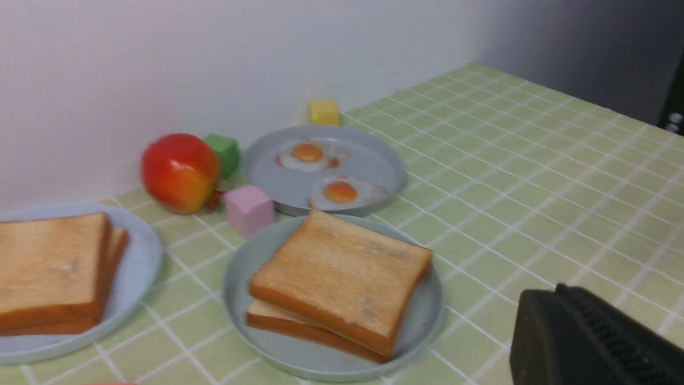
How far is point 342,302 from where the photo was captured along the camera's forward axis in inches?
15.22

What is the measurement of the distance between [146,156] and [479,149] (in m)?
0.411

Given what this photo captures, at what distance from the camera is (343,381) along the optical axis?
37.7 centimetres

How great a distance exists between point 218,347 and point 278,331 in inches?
1.84

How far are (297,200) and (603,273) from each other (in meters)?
0.310

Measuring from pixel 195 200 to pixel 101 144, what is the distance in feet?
0.379

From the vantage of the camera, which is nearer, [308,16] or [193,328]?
[193,328]

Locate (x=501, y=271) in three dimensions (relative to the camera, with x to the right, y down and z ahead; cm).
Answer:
(15.0, 7.4, 49.2)

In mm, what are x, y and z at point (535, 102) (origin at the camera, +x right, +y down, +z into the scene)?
(304, -142, 827)

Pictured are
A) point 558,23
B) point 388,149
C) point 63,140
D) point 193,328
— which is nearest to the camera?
point 193,328

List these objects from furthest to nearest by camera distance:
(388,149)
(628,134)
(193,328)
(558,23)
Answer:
(558,23)
(628,134)
(388,149)
(193,328)

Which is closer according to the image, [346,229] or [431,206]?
[346,229]

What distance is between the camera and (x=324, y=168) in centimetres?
62.4

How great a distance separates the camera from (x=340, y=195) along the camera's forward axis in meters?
0.572

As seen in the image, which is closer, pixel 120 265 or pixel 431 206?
pixel 120 265

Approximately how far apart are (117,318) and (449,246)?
0.994 ft

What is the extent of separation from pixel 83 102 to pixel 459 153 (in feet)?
1.430

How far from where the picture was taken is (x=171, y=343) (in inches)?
16.06

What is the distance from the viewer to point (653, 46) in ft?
5.214

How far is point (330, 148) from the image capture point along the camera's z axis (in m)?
0.661

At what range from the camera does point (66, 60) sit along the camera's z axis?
48.3 centimetres

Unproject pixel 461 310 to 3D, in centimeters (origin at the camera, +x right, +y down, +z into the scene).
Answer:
(10.2, 10.1, 44.7)

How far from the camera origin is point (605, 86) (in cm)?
143.7
